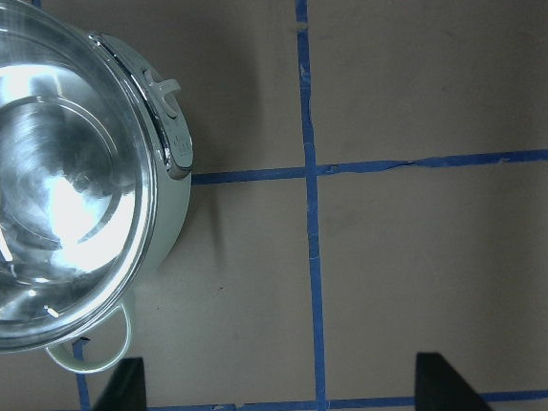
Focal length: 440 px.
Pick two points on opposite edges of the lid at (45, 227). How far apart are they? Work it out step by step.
Real span ≈ 21.9 cm
Edge pixels: (45, 13), (45, 343)
Apparent span = 343 - 13 = 330 px
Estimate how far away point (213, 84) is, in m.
0.411
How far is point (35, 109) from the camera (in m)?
0.360
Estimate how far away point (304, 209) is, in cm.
42.3
